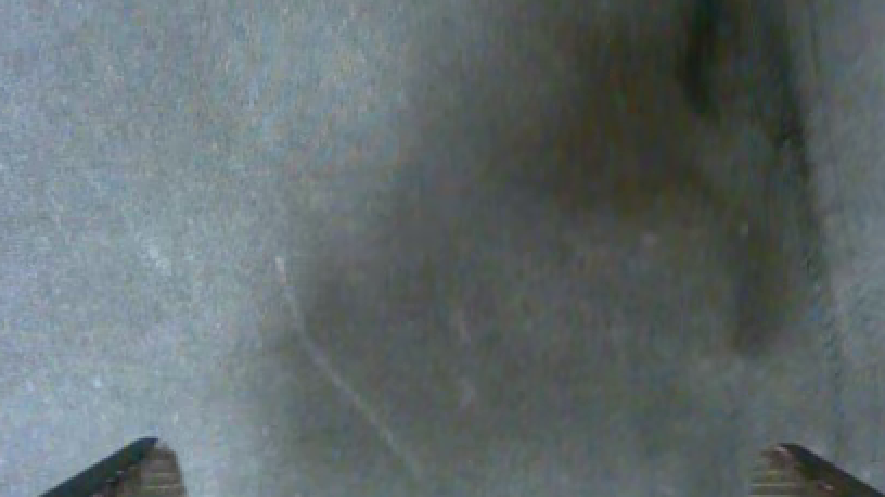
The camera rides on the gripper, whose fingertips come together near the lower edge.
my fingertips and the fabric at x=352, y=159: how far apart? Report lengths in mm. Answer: 59 mm.
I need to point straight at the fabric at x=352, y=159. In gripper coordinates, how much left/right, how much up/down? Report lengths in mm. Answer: Left by 20 mm, up by 29 mm.
